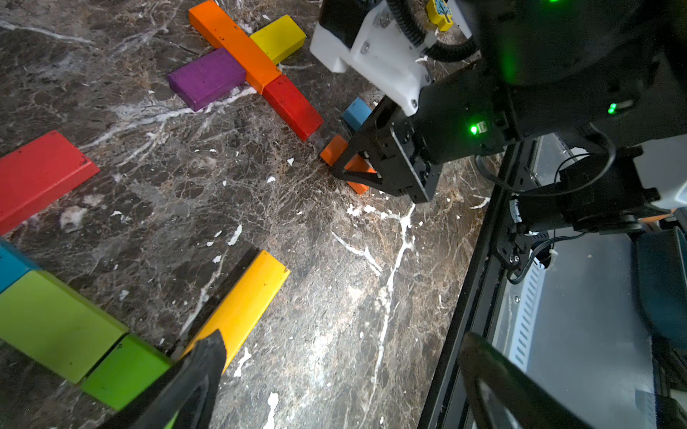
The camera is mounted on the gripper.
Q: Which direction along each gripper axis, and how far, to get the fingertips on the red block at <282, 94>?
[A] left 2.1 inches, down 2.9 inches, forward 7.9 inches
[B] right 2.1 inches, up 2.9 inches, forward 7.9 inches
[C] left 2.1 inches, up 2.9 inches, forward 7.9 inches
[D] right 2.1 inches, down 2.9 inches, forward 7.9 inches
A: C
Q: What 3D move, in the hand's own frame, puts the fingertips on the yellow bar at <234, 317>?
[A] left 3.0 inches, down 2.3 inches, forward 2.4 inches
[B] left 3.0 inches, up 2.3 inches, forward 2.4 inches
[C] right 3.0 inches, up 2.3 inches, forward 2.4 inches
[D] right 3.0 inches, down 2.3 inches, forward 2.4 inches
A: A
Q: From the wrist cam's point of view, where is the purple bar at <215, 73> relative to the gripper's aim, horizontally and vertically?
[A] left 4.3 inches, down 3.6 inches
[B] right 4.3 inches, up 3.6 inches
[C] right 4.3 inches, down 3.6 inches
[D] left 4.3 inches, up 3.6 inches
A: D
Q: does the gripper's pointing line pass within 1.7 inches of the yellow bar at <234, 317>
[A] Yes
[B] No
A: B
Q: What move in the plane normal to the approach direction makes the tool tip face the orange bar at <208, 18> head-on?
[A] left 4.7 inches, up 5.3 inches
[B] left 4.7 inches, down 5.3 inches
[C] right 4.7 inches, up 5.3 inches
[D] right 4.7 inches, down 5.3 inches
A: A
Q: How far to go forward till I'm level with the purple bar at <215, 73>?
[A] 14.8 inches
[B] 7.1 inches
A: B
